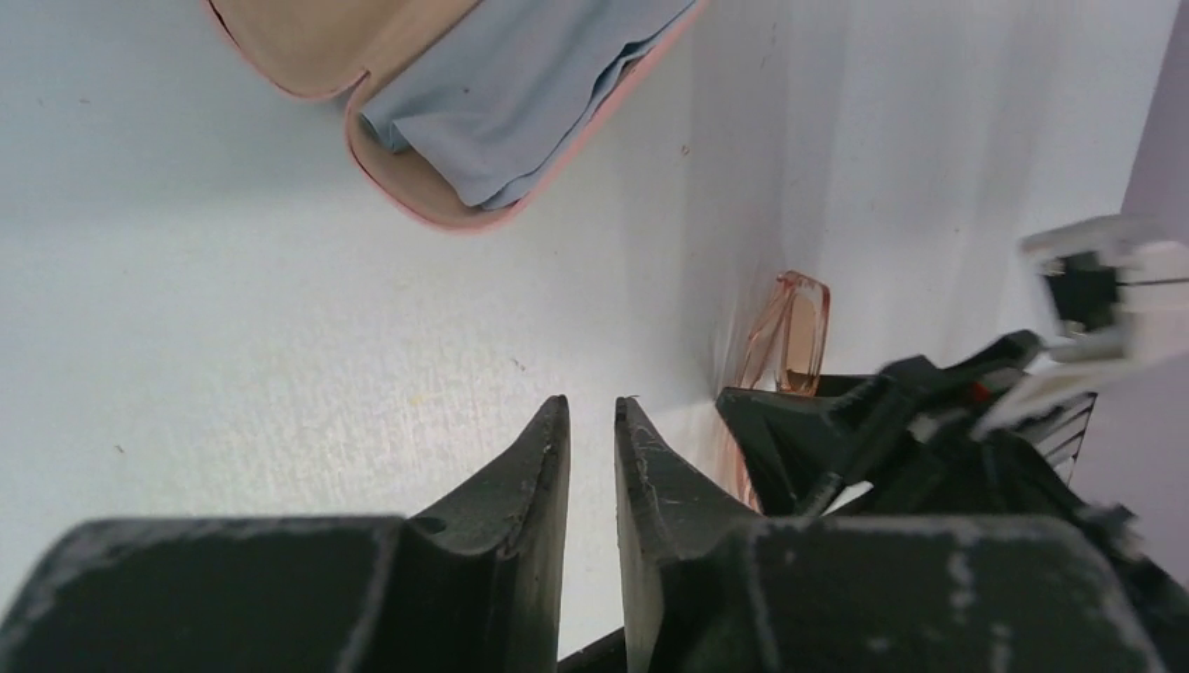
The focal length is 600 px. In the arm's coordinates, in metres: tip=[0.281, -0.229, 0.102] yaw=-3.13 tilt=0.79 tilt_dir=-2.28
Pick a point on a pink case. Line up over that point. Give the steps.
Pink case: pixel (421, 182)
Spot straight below the gripper: (454, 321)
Offset right in the image ~ -0.014 m
Offset up in the image ~ 0.052 m
Image right, in the arm's axes = (cos(yaw), sin(yaw)) = (cos(-3.13), sin(-3.13)) = (-1.000, -0.012)
Image up, in the arm's axes = (-sin(yaw), cos(yaw)) = (0.012, -1.000)
Move = offset right * image right + offset up * image up = -0.014 * (-1.000, -0.012) + 0.052 * (0.012, -1.000) = (0.015, -0.052) m
New position = tip + move = (0.281, -0.229) + (0.015, -0.052) = (0.296, -0.281) m
Length of the move = sqrt(0.015**2 + (-0.052)**2) = 0.054 m
Already lined up (within 0.02 m)? 0.054 >= 0.02, so no
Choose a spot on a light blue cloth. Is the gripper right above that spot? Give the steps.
Light blue cloth: pixel (519, 70)
Spot straight below the gripper: (454, 321)
Offset right in the image ~ 0.020 m
Offset up in the image ~ 0.085 m
Image right, in the arm's axes = (cos(yaw), sin(yaw)) = (cos(-3.13), sin(-3.13)) = (-1.000, -0.012)
Image up, in the arm's axes = (-sin(yaw), cos(yaw)) = (0.012, -1.000)
Move = offset right * image right + offset up * image up = 0.020 * (-1.000, -0.012) + 0.085 * (0.012, -1.000) = (-0.019, -0.085) m
New position = tip + move = (0.281, -0.229) + (-0.019, -0.085) = (0.262, -0.314) m
Length of the move = sqrt((-0.019)**2 + (-0.085)**2) = 0.087 m
Lined up (within 0.02 m)? 0.087 >= 0.02, so no
